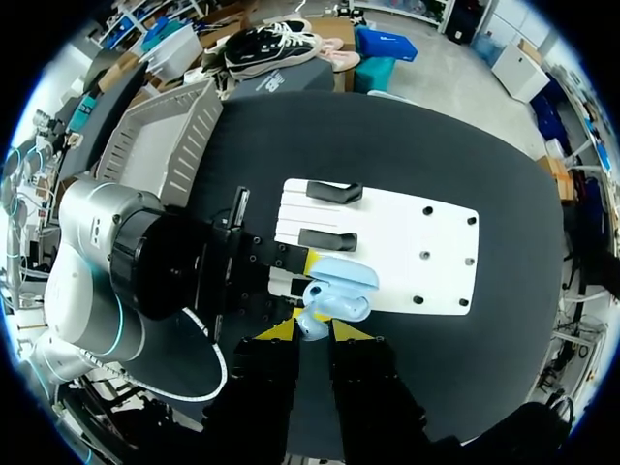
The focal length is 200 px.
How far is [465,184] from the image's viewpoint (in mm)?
253

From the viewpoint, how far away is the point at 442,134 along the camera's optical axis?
263 millimetres

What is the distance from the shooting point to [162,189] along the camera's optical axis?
0.224m

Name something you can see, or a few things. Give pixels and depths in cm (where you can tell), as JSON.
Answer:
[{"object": "case", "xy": [340, 285], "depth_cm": 13.8}, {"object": "earbud", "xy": [311, 326]}]

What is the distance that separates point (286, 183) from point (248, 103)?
8.07 inches

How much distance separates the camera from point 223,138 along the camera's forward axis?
304 millimetres

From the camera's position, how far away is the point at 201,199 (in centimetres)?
29.7

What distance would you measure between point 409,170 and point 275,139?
0.691ft

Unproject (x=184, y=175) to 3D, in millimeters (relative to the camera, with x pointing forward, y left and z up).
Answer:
(273, 212, 110)

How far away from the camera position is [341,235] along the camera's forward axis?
24.1 centimetres

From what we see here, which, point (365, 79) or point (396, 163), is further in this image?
point (365, 79)

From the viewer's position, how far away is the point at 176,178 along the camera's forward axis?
254mm

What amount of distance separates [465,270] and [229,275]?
299 mm

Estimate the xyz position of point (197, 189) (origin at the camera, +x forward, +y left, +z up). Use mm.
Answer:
(301, 200, 92)

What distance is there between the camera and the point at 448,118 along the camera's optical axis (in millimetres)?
264

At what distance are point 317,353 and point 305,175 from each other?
0.253m

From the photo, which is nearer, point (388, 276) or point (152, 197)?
point (152, 197)

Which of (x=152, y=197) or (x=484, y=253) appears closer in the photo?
(x=152, y=197)
